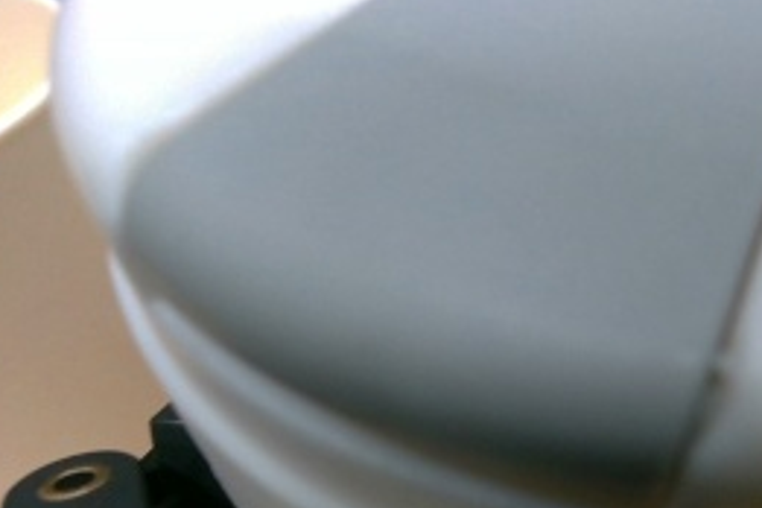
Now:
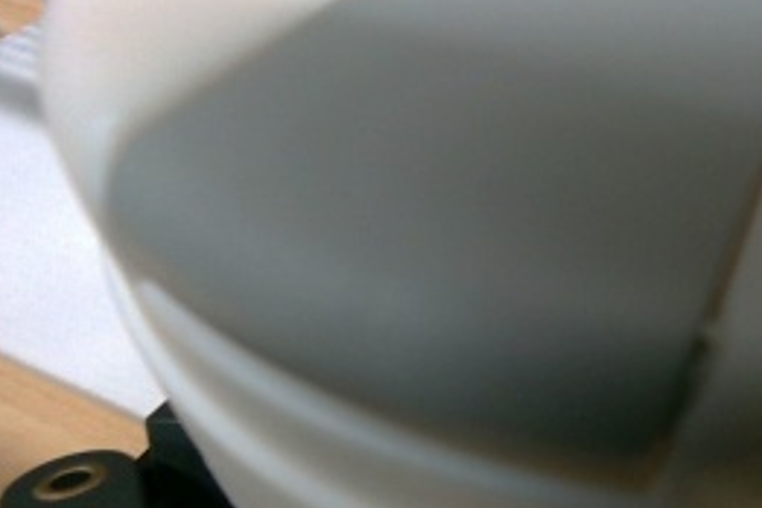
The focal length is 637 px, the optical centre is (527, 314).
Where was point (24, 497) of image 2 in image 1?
on the gripper
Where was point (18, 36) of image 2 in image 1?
out of view
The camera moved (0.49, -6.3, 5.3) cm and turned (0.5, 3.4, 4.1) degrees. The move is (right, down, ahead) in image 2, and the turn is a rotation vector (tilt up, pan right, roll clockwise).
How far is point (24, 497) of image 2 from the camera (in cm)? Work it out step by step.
Match in image 1: it moves with the camera, so can't triangulate
Estimated depth ≈ 6.3 cm
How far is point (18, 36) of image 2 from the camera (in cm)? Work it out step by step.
Match in image 1: out of view, so can't triangulate
Estimated depth ≈ 27.6 cm
